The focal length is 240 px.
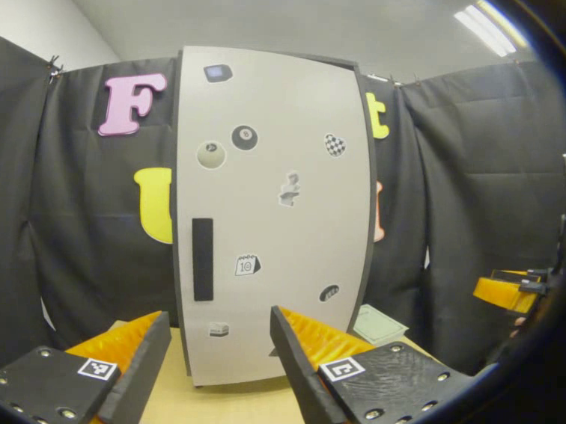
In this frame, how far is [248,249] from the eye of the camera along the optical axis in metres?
0.465

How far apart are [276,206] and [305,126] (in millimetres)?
200

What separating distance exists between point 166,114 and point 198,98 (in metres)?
0.531

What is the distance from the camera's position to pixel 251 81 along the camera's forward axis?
43.5 centimetres

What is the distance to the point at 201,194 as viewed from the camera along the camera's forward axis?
0.424 meters

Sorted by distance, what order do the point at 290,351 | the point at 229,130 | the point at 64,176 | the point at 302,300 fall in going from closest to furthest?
1. the point at 290,351
2. the point at 229,130
3. the point at 302,300
4. the point at 64,176

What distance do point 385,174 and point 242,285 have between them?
83.6 cm

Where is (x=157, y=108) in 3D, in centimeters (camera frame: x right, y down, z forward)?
(-49.1, -48.8, 79.3)

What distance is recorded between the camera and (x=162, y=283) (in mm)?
816

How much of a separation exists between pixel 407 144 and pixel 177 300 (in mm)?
1182

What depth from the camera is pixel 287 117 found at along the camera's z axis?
46.4 cm

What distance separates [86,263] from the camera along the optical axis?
0.713 meters

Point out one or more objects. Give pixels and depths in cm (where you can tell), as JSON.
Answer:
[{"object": "black vertical handle", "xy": [201, 258], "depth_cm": 43.3}, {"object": "wooden table", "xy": [221, 415]}, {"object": "flat pale green square", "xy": [379, 325], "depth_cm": 72.0}, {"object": "tall cabinet", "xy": [274, 220], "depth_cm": 47.7}]

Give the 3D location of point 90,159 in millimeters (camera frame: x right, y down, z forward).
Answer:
(-753, -233, 706)

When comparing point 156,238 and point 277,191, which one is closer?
point 277,191

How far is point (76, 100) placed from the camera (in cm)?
65.0

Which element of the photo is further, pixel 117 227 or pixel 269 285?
pixel 117 227

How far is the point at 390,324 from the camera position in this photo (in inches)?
27.93
